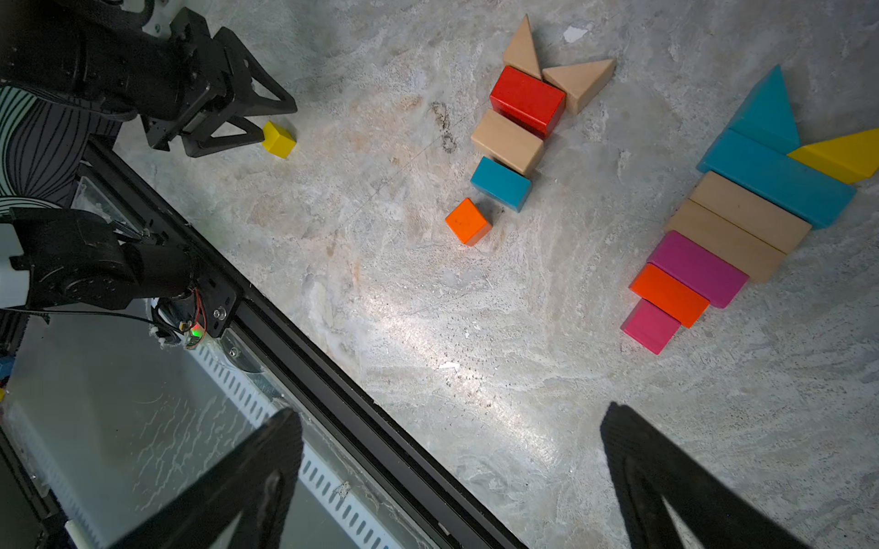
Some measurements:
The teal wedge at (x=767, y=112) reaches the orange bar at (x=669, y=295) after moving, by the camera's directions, 0.054 metres left, 0.126 metres down and 0.025 metres forward.
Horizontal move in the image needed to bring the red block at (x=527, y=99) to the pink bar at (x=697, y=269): right.
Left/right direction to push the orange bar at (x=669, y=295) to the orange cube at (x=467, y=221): left.
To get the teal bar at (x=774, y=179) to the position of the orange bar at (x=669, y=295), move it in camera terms 0.066 metres left, 0.083 metres down and 0.018 metres forward.
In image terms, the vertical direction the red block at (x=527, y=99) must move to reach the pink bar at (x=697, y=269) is down.
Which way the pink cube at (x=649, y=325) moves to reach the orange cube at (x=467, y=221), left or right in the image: left.
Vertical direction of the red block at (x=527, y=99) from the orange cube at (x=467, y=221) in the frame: up
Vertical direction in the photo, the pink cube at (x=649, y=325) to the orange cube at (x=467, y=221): up.
